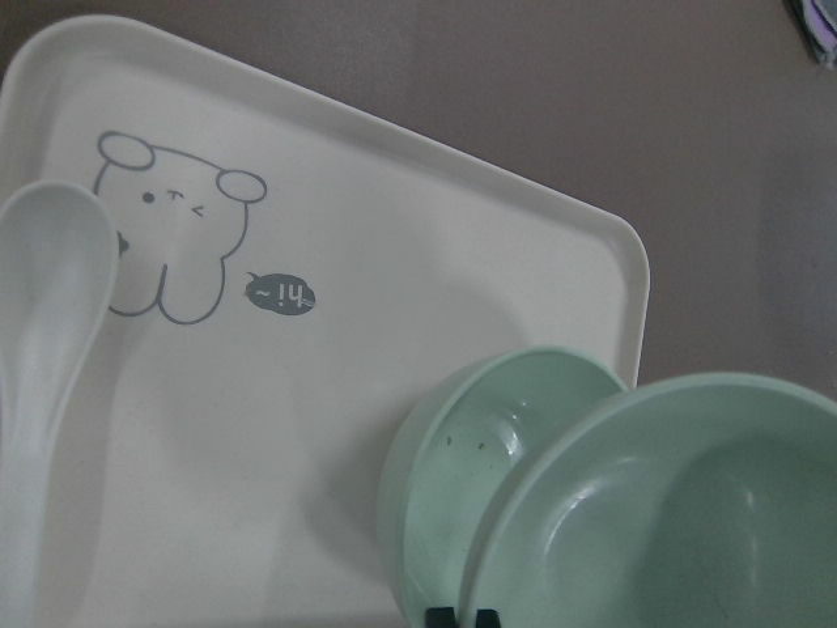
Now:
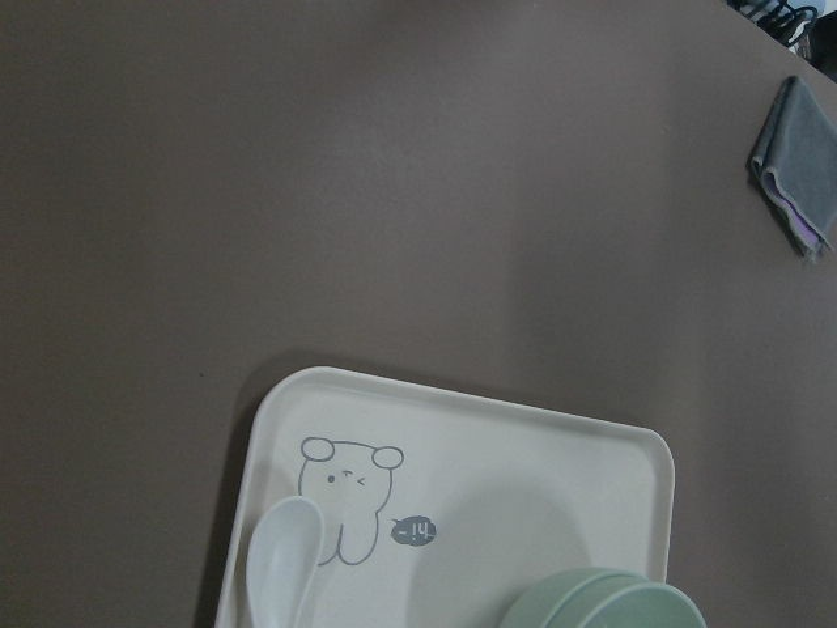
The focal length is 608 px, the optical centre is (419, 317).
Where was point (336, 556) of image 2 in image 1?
[155, 308]
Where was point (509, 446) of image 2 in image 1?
[426, 207]
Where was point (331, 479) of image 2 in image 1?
[148, 198]
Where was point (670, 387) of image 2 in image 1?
[648, 179]
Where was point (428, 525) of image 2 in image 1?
[303, 289]
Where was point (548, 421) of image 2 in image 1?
[482, 184]
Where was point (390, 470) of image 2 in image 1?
[245, 204]
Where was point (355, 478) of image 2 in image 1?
[187, 204]
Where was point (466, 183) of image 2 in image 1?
out of view
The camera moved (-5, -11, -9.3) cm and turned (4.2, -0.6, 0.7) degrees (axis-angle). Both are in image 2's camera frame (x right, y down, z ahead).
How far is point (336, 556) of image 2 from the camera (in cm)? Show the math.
Match in image 1: (155, 308)
Lens distortion: small
With the camera's turn undone = (155, 308) rotated by (-4.2, 0.6, -0.7) degrees = (162, 356)
Disparity in y = 356 − 556 = -200 px
Pixels from centre = 356 − 317 = 39 px
Depth = (focal length × move down − pixels from centre × move ahead) / disparity = (608 × (-11) − 39 × (-9.3)) / (-200) = (-6688 − (-362.7)) / (-200) = -6325.3 / (-200) = 31.6 cm
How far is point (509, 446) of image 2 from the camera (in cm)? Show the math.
Match in image 1: (426, 207)
Lens distortion: small
With the camera's turn undone = (426, 207) rotated by (-4.2, 0.6, -0.7) degrees = (431, 252)
Disparity in y = 252 − 446 = -194 px
Pixels from centre = 252 − 317 = -65 px
Depth = (focal length × move down − pixels from centre × move ahead) / disparity = (608 × (-11) − (-65) × (-9.3)) / (-194) = (-6688 − 604.5) / (-194) = -7292.5 / (-194) = 37.6 cm
